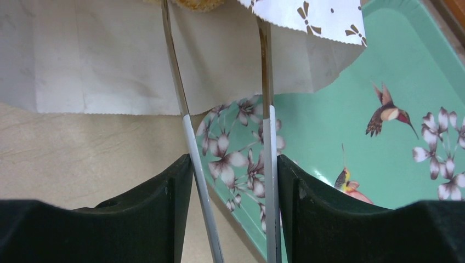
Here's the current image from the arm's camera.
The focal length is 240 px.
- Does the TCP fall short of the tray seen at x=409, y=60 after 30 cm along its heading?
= no
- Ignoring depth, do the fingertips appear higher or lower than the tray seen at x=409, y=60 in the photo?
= lower
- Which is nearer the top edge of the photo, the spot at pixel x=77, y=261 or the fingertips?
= the fingertips
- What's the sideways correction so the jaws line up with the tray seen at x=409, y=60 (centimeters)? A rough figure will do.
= right by 20
